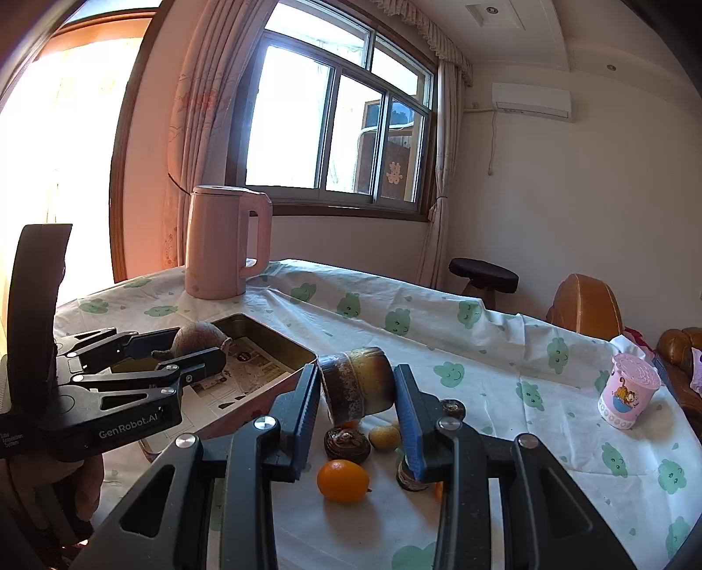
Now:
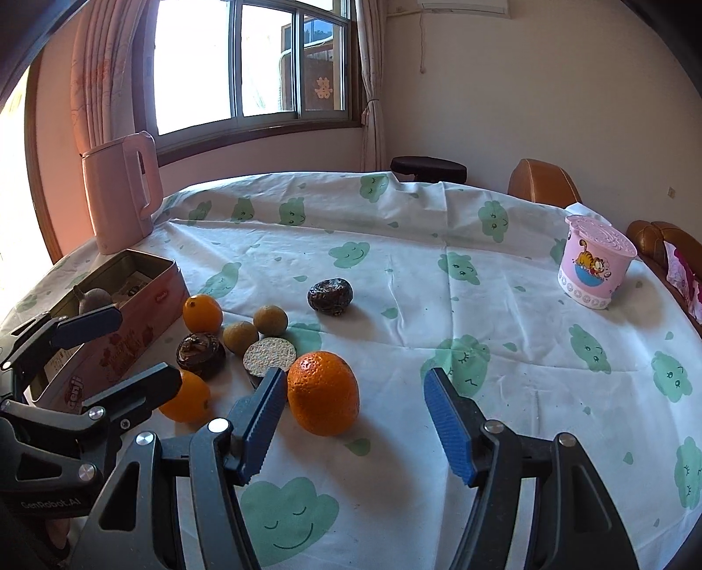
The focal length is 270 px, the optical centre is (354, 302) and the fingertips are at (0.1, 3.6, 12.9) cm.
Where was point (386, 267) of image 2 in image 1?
[480, 391]
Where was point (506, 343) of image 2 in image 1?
[561, 456]
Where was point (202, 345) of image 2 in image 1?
[357, 441]
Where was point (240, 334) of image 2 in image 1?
[391, 438]
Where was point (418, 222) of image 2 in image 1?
[502, 352]
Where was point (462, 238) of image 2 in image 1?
[532, 369]
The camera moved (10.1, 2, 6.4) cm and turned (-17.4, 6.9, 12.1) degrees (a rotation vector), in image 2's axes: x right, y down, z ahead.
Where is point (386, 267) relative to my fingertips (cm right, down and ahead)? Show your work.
In image 1: (480, 391)
Lens distortion: too large to triangulate
Estimated depth ≈ 28.1 cm
Right of the camera = (x − centre x) × depth / focal length = (386 − 354) × 28.1 / 270 = 3.3 cm
Down from the camera = (y − centre y) × depth / focal length = (267 − 302) × 28.1 / 270 = -3.6 cm
From the fingertips = (right, down, depth) − fingertips = (3.3, -3.6, 28.1) − (0.1, 3.6, 12.9) = (3.2, -7.2, 15.2) cm
Would closing now pinch that exact spot? no
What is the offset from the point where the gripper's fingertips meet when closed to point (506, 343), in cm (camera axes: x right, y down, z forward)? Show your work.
In image 1: (561, 456)
Lens distortion: too large to triangulate
Estimated depth ≈ 19.1 cm
Right of the camera ≈ 12.3 cm
Down from the camera ≈ 3.3 cm
From the fingertips = (right, down, depth) − fingertips = (12.3, 3.3, 19.1) − (0.1, 3.6, 12.9) = (12.2, -0.3, 6.2) cm
Would closing now pinch that exact spot? no
